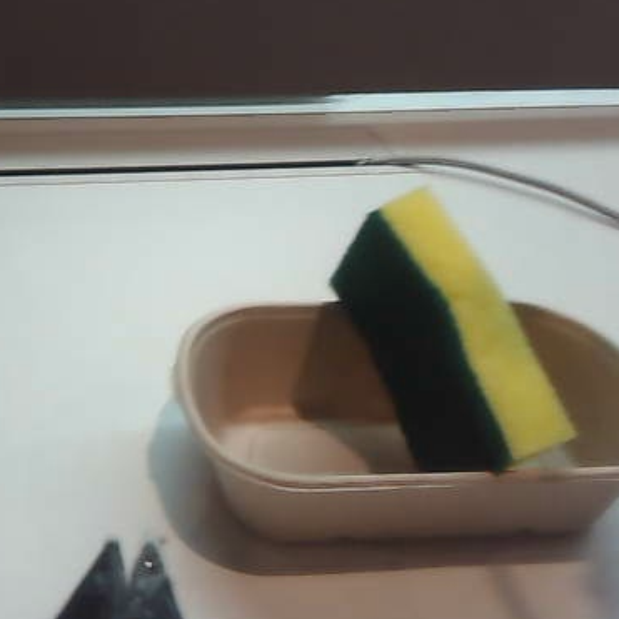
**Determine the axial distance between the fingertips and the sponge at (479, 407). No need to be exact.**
It's 14 cm.

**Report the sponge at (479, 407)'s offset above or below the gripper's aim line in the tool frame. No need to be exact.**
You'd move 9 cm down.

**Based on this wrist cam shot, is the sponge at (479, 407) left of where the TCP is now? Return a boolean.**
False

